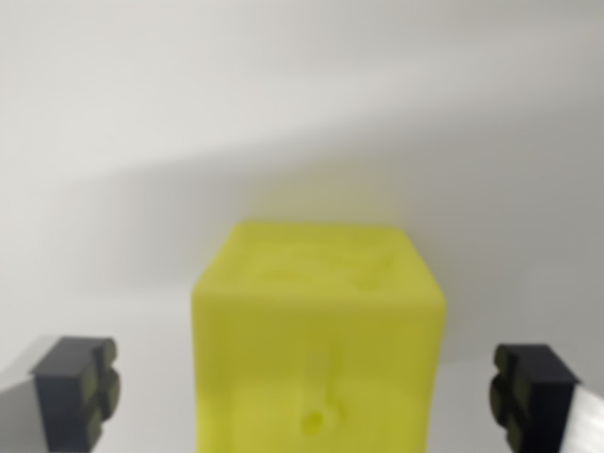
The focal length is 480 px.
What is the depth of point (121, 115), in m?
0.14
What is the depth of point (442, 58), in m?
0.13
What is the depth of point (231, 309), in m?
0.10
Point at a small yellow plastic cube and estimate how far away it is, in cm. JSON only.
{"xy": [319, 318], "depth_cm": 9.9}
